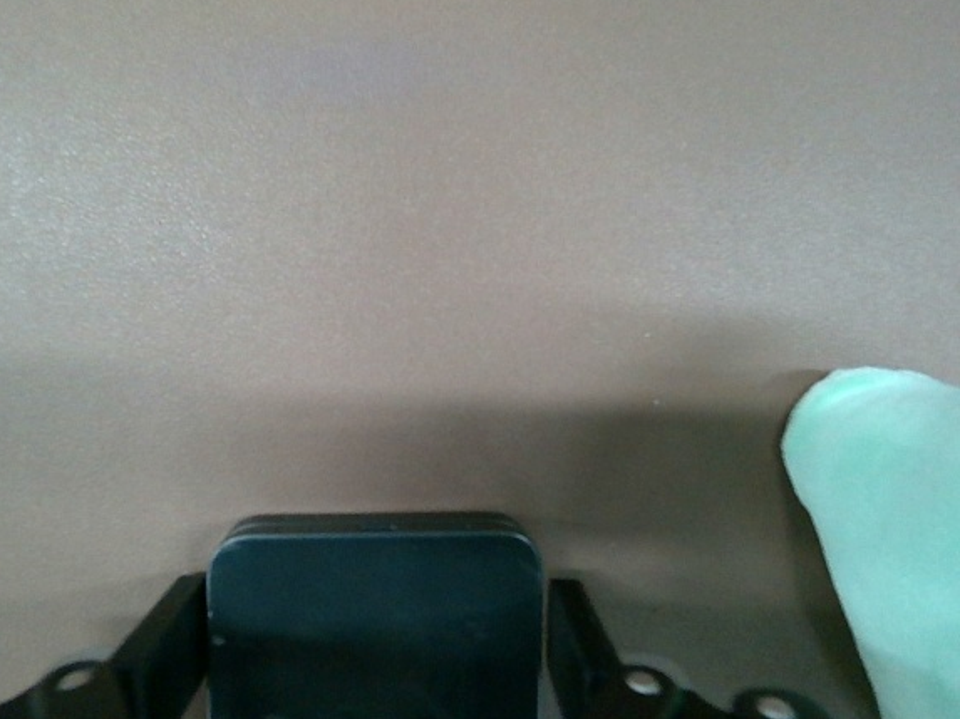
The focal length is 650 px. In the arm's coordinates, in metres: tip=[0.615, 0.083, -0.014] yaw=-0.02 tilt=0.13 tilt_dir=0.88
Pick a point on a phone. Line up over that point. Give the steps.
Phone: at (377, 639)
Spot straight below the gripper: (385, 602)
Gap right in the image ~ -0.003 m
Gap up in the image ~ 0.004 m
Image right, in the arm's axes = (cos(yaw), sin(yaw)) = (cos(-0.02), sin(-0.02)) = (1.000, -0.020)
Image up, in the arm's axes = (-sin(yaw), cos(yaw)) = (0.020, 1.000)
Move = gap right * image right + gap up * image up = -0.003 * (1.000, -0.020) + 0.004 * (0.020, 1.000) = (-0.003, 0.004) m
Goal = tip + move = (0.615, 0.083) + (-0.003, 0.004) = (0.612, 0.087) m
Length of the move = sqrt((-0.003)**2 + 0.004**2) = 0.005 m
Already lined up (within 0.02 m)? 0.005 < 0.02, so yes
